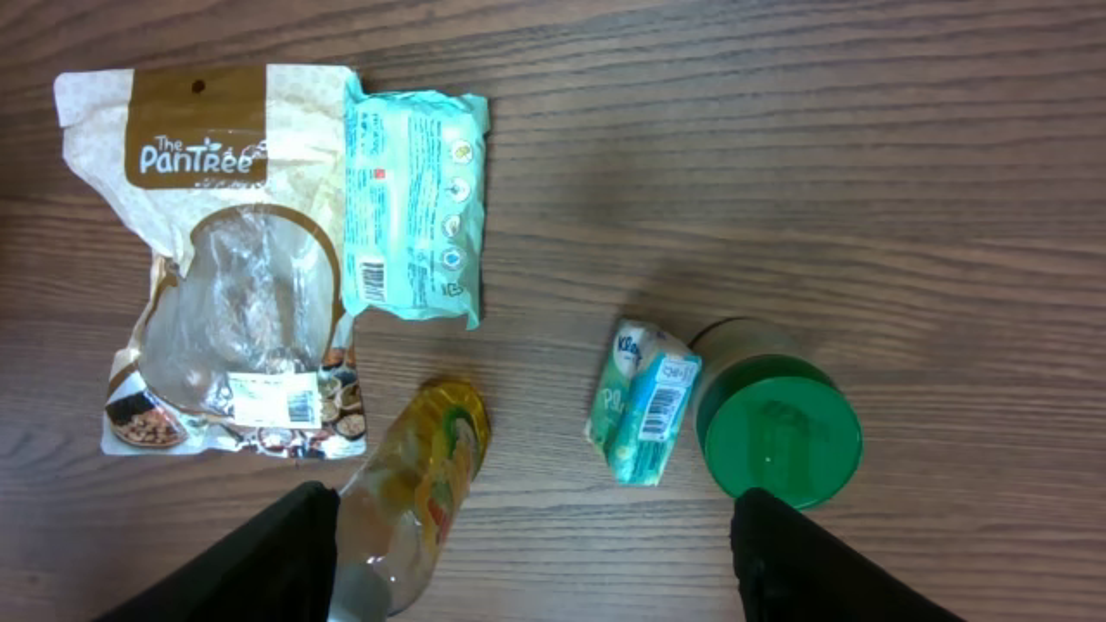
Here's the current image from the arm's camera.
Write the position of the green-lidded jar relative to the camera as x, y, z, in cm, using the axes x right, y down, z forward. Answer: (9.6, 4.9, 23.4)
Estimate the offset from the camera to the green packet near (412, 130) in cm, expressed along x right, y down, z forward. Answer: (-6.6, -8.6, 27.1)
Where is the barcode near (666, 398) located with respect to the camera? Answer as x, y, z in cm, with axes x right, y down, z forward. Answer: (5.7, 4.4, 27.3)
